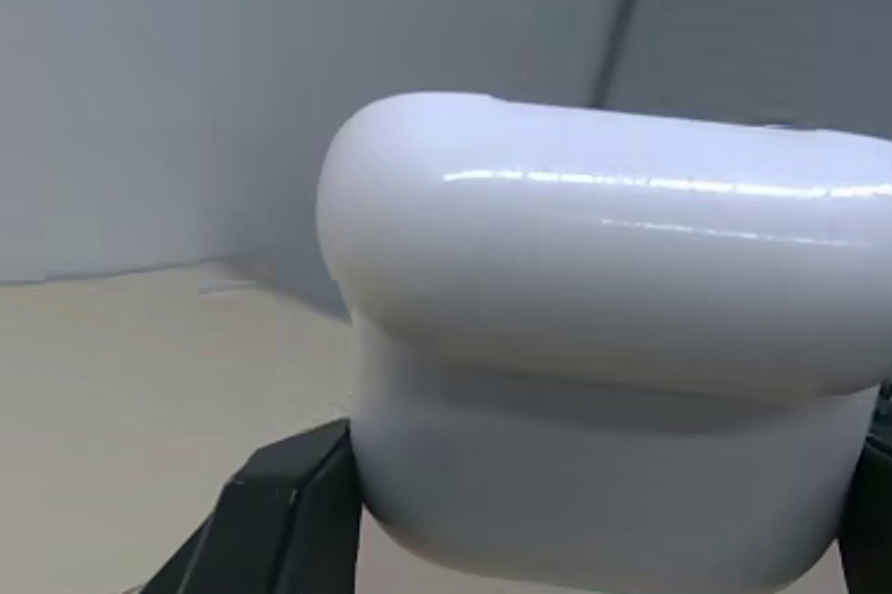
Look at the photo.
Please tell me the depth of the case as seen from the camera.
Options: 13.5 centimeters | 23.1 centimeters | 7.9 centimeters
7.9 centimeters
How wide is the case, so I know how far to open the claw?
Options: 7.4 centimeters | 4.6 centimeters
4.6 centimeters
